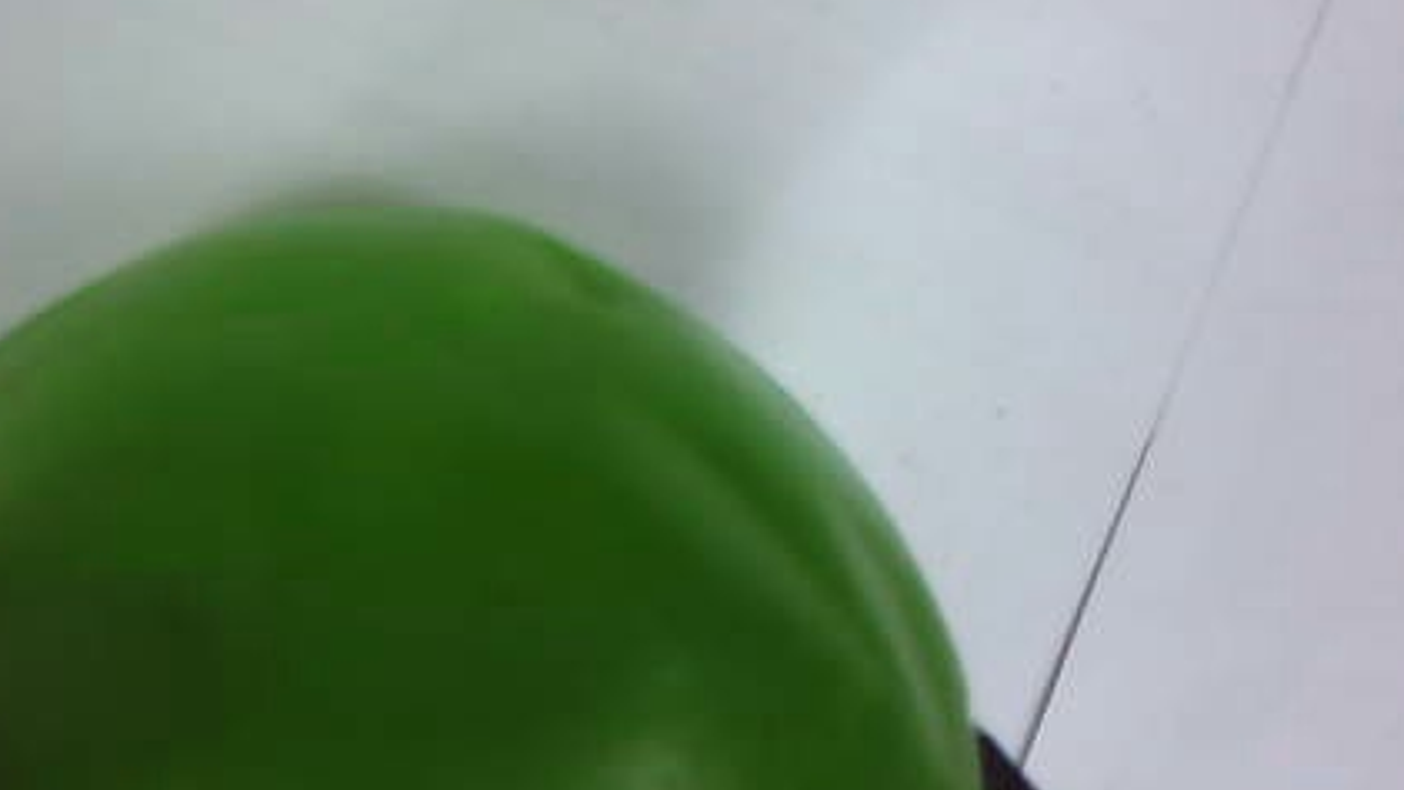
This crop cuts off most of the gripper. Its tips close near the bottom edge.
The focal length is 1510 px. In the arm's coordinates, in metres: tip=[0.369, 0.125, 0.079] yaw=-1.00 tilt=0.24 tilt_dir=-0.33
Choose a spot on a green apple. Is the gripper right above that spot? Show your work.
Green apple: pixel (361, 631)
Spot straight below the gripper: (329, 403)
Offset right in the picture: about -0.002 m
Offset up in the picture: about 0.021 m (measured in the arm's xy plane; from this camera angle, the point appears below the landing spot)
Picture right, in the arm's axes = (cos(yaw), sin(yaw)) = (cos(-1.00), sin(-1.00)) = (0.540, -0.841)
Picture up, in the arm's axes = (-sin(yaw), cos(yaw)) = (0.841, 0.540)
Move = offset right * picture right + offset up * picture up = -0.002 * (0.540, -0.841) + 0.021 * (0.841, 0.540) = (0.017, 0.013) m
Goal = tip + move = (0.369, 0.125) + (0.017, 0.013) = (0.386, 0.138) m
Length of the move = sqrt(0.017^2 + 0.013^2) = 0.021 m
Lined up (within 0.02 m)? 0.021 >= 0.02, so no
